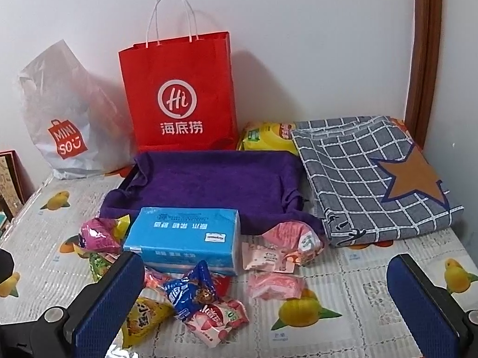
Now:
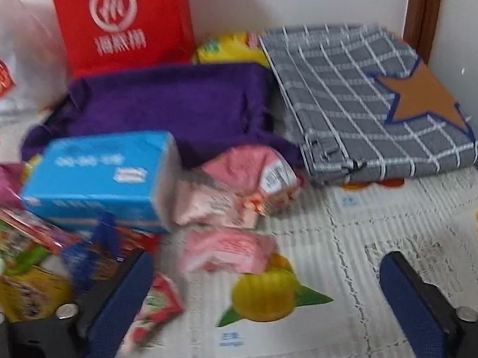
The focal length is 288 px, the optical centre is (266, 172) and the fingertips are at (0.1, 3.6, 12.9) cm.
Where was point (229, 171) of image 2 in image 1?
[278, 238]
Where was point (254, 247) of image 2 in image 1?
[294, 283]
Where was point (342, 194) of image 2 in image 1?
[349, 252]
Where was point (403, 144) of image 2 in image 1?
[394, 216]
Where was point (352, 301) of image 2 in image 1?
[354, 316]
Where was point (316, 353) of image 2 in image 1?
[331, 345]
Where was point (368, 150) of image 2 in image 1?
[367, 222]
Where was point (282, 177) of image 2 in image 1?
[312, 241]
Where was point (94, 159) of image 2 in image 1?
[184, 224]
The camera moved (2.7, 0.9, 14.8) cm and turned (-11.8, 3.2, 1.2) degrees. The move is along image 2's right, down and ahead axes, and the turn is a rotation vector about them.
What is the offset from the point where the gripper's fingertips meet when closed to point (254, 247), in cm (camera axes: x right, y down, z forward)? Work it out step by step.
Same point in image 1: (294, 283)
Lens distortion: too large to triangulate
Estimated depth ≈ 21.2 cm
Right of the camera ≈ -0.8 cm
Down from the camera ≈ 5.7 cm
Offset = (right, down, depth) − fingertips = (-0.8, 5.7, 21.2) − (0.1, 3.6, 12.9) = (-0.9, 2.1, 8.3) cm
If I closed now, would that point be between the fingertips? no
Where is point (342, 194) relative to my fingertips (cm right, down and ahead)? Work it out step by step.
Same point in image 1: (349, 252)
Lens distortion: too large to triangulate
Estimated depth ≈ 28.0 cm
Right of the camera ≈ 7.6 cm
Down from the camera ≈ 2.2 cm
Offset = (right, down, depth) − fingertips = (7.6, 2.2, 28.0) − (0.1, 3.6, 12.9) = (7.5, -1.4, 15.1) cm
If I closed now, would that point be between the fingertips? no
